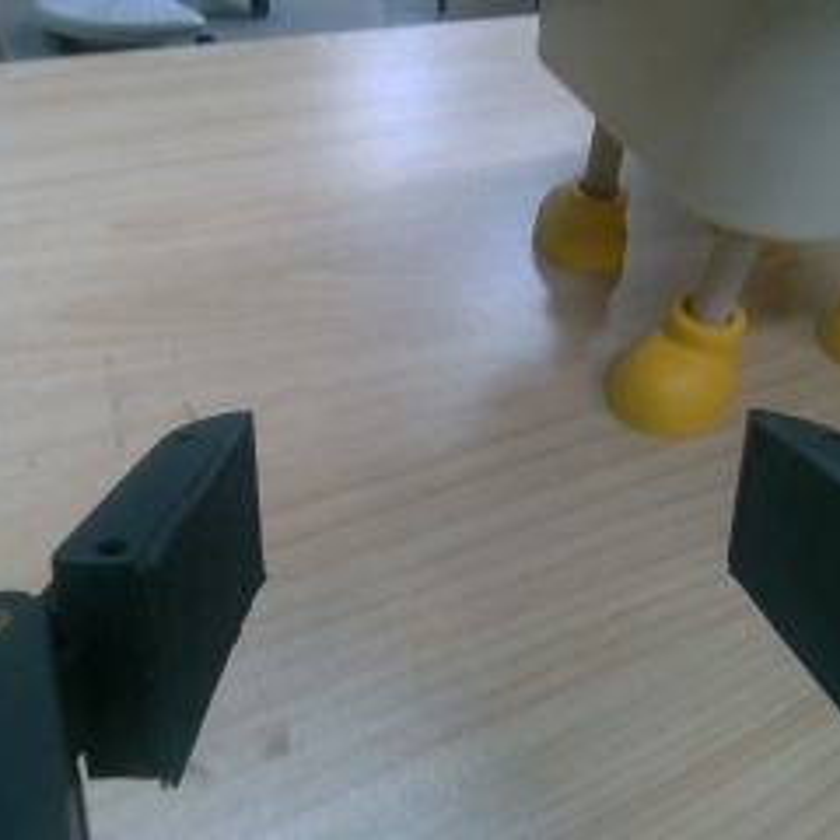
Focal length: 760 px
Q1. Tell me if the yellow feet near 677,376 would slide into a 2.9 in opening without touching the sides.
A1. Yes

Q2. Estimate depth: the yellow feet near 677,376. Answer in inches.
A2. 9.1 in

